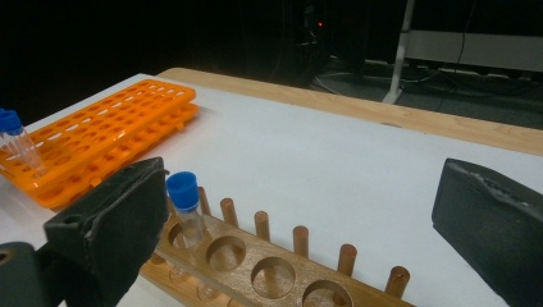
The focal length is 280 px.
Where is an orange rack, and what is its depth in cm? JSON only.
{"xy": [92, 142], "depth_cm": 33.3}
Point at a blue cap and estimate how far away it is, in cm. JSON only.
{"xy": [182, 186], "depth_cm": 14.7}
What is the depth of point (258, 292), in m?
0.138
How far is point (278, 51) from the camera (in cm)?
154.5
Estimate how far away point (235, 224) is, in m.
0.213
